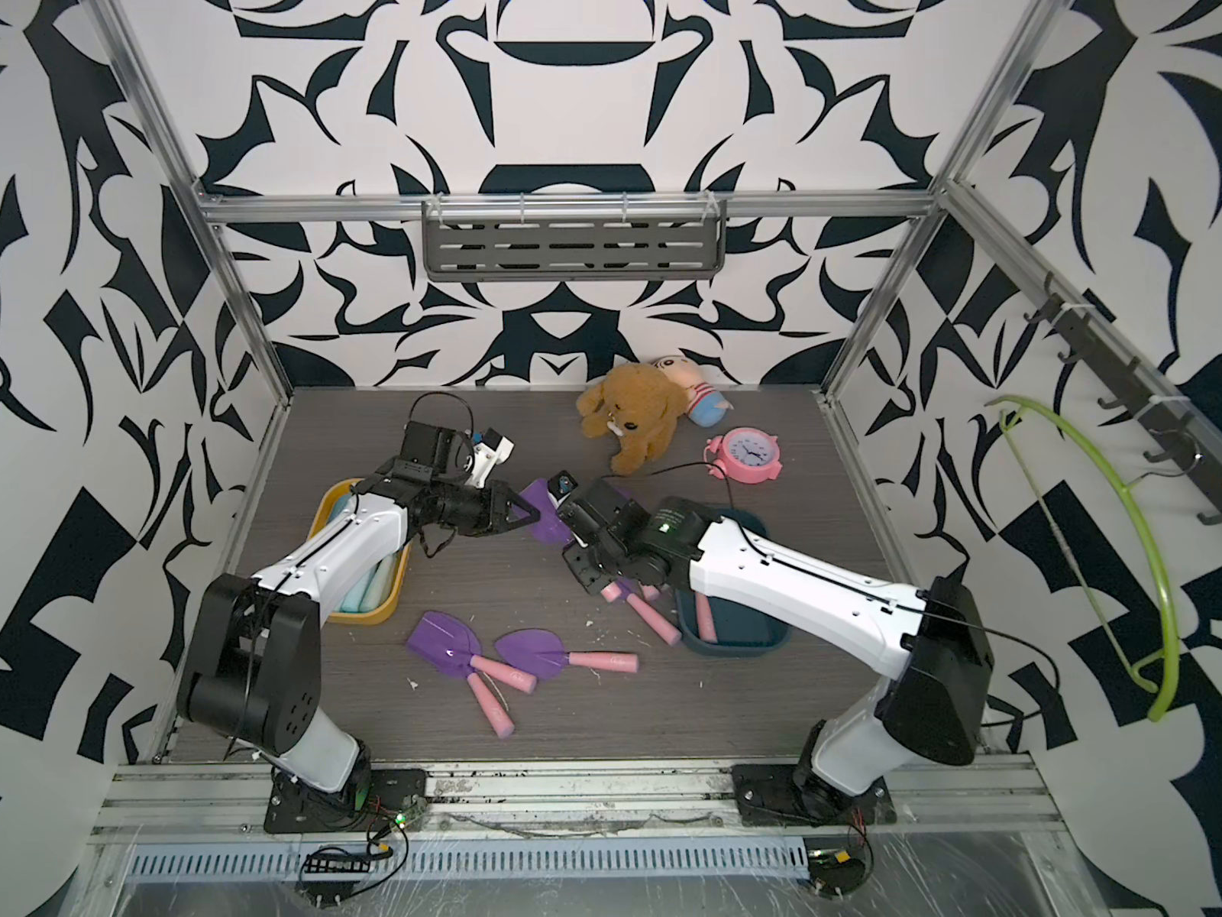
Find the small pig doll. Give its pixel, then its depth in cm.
(708, 406), 111.9 cm
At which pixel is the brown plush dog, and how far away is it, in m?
(638, 406), 0.970 m
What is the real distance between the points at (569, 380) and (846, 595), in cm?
84.7
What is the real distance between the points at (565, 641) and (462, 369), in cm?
61.2
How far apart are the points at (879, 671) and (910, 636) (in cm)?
4.7
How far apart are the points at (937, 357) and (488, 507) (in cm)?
79.5
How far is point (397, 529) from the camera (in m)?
0.62
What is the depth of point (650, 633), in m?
0.89
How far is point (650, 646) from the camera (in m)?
0.89
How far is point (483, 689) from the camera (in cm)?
83.4
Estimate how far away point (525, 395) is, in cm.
127.0
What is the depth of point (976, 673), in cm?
47.5
